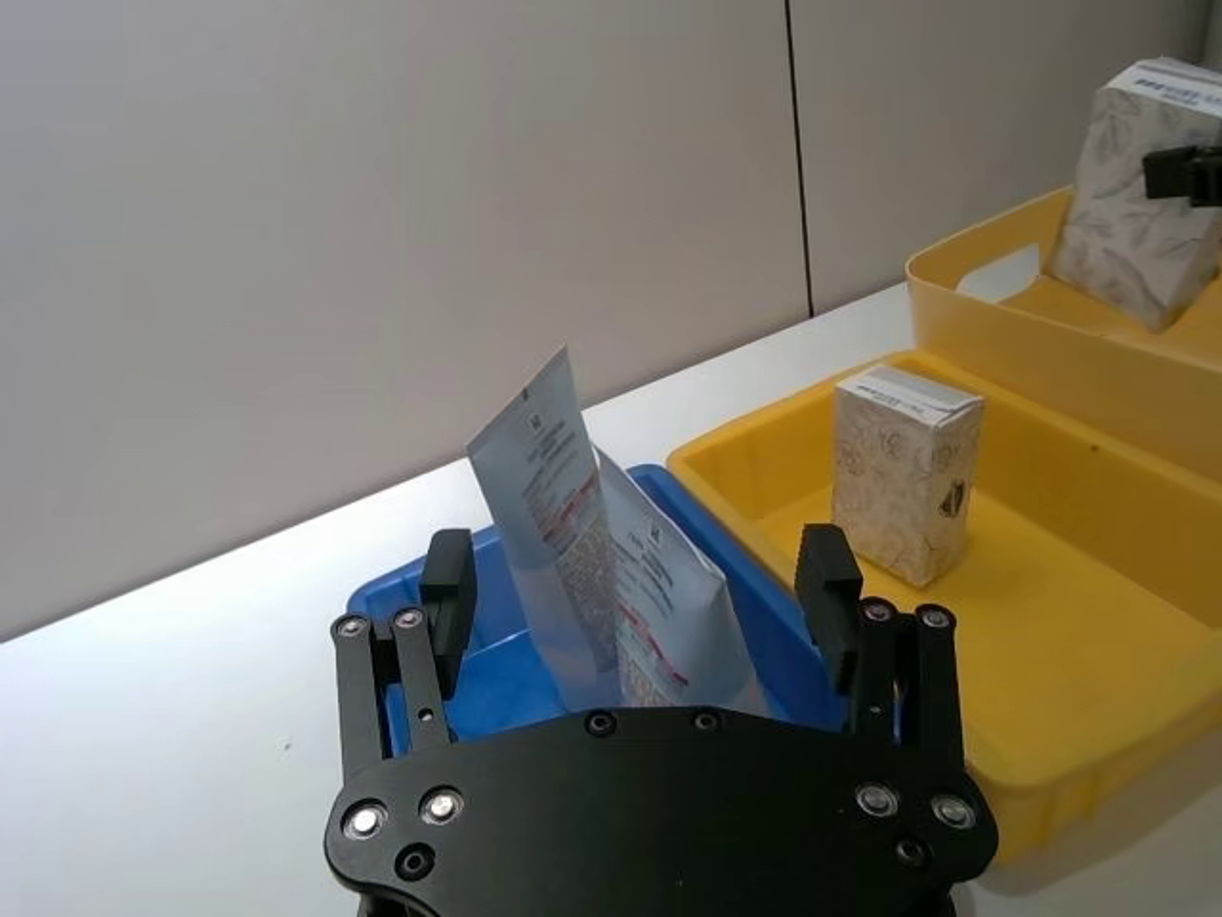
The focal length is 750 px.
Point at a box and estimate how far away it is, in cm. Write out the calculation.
Position in the image: (905, 428)
Endpoints: (834, 467), (971, 484)
Apparent size = √((971 - 834)² + (484 - 467)²) = 138 px
True size ≈ 6.4 cm
Distance from the camera = focal length · true size / apparent size = 750 · 6.4 / 138 = 34.8 cm
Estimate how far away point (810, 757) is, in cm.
11.4
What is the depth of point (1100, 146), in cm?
32.2
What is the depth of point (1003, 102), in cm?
65.8
